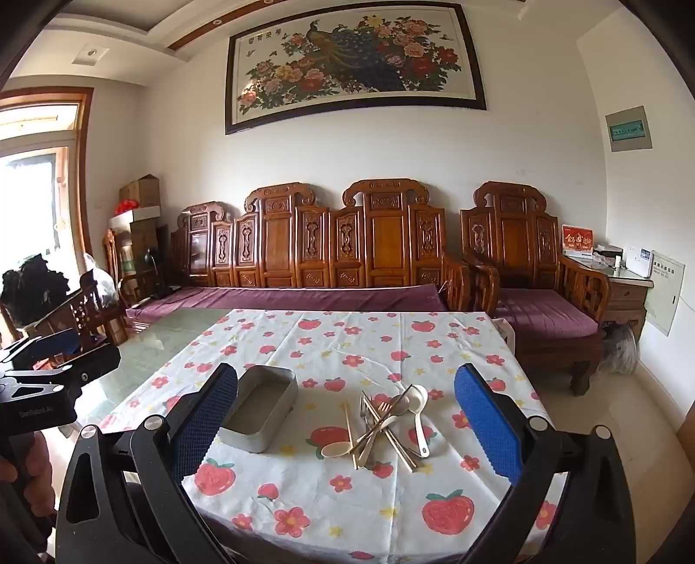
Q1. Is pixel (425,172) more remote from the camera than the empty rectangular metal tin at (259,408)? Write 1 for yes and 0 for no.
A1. 1

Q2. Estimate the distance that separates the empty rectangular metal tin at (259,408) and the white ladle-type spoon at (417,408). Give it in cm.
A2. 33.3cm

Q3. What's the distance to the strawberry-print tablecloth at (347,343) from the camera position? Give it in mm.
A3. 781mm

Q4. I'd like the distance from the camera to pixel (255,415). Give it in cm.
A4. 49.9cm

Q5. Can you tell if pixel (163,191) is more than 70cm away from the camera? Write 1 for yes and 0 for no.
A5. 1

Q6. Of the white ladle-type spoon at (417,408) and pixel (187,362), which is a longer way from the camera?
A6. Pixel (187,362)

